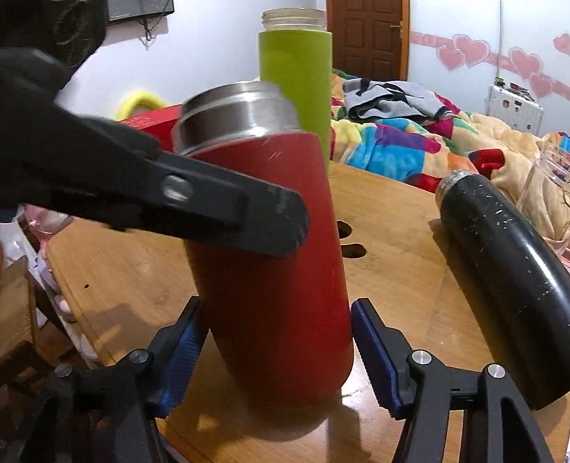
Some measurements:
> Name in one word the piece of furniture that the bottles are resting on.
Table
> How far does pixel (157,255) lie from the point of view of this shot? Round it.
21 cm from the camera.
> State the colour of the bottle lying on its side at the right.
Black
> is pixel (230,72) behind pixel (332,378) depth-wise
yes
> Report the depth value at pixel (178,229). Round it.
It's roughly 6 cm from the lens.
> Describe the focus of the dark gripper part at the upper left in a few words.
Blurry and out of focus
